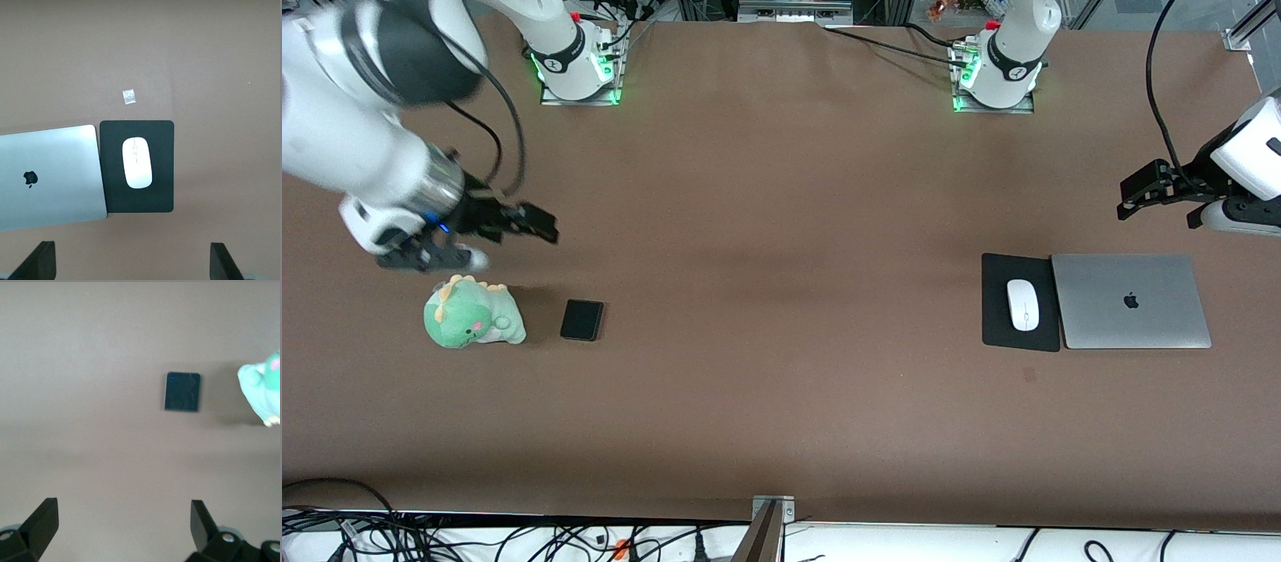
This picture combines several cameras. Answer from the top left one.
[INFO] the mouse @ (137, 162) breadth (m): 0.058
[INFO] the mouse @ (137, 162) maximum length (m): 0.112
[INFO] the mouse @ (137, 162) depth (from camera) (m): 0.559
